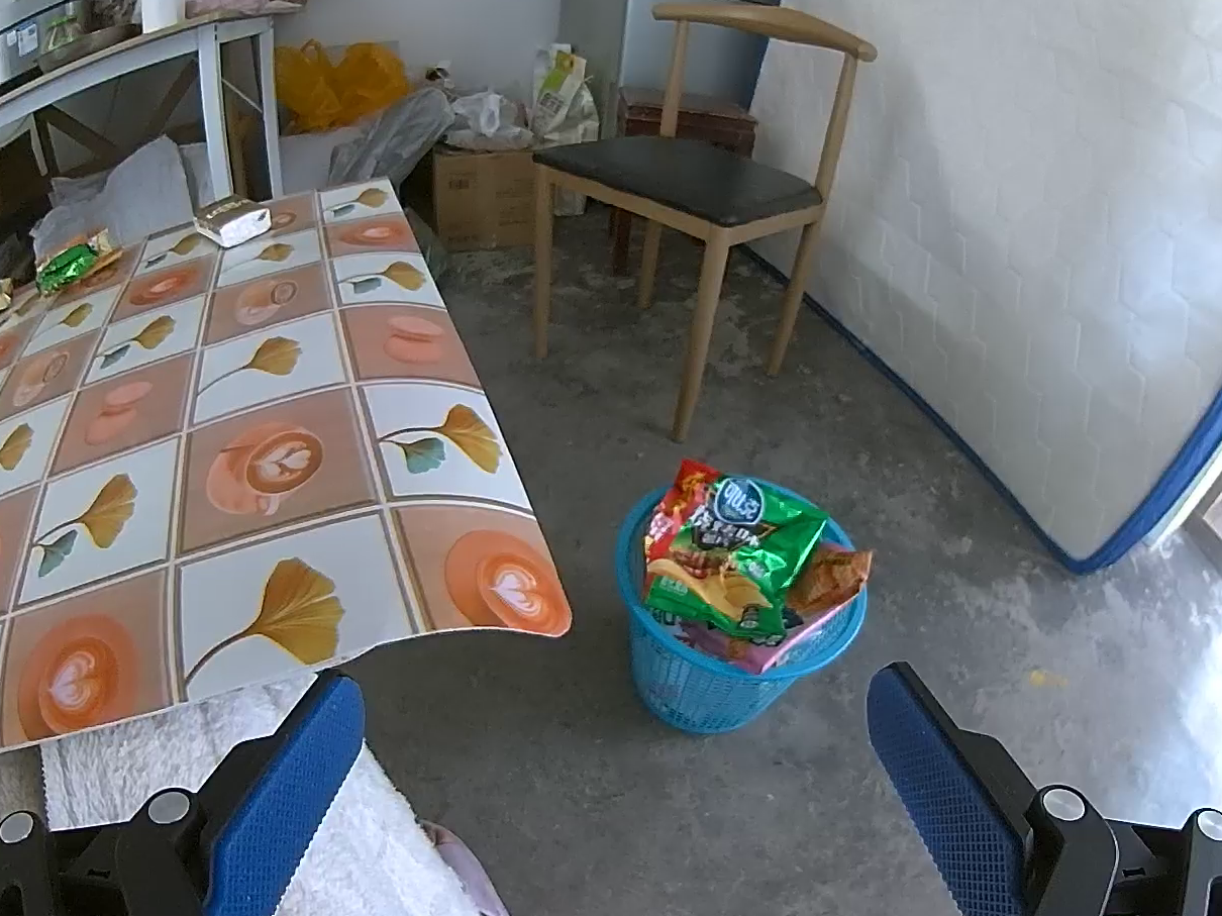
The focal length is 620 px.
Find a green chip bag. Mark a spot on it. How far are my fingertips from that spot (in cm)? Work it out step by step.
Where the fingertips would meet: at (622, 678), depth ≈ 12.9 cm
Green chip bag: at (727, 539), depth ≈ 59.0 cm
Forward = object depth - fingertip depth = 59.0 - 12.9 = 46.1 cm
Right of the fingertips ≈ 10.5 cm
Down from the fingertips ≈ -0.5 cm
Total distance = sqrt(forward^2 + right^2 + down^2) = sqrt(46.1^2 + 10.5^2 + (-0.5)^2) = 47.3 cm
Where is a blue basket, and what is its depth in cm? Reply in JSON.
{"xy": [699, 695], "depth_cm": 57.3}
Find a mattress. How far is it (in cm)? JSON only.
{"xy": [1075, 220], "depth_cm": 76.3}
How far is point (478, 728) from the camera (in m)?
0.654
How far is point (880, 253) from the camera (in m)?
1.203
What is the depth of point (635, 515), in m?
0.623
